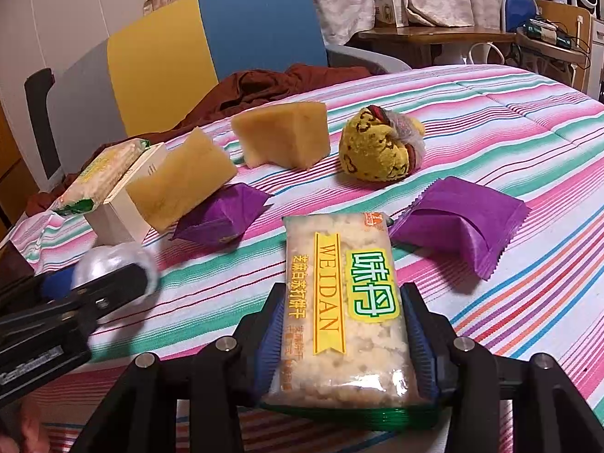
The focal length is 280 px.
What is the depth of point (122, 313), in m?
0.138
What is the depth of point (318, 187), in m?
0.213
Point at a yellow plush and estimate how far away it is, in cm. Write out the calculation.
Location: (381, 145)
Opposite edges: (370, 181), (393, 112)
Size in pixels = sqrt((393 - 370)**2 + (181 - 112)**2) = 73 px
Physical size ~ 5.0 cm
Distance = focal length * physical size / size in pixels = 280 * 5.0 / 73 = 19.2 cm
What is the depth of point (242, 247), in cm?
17.4
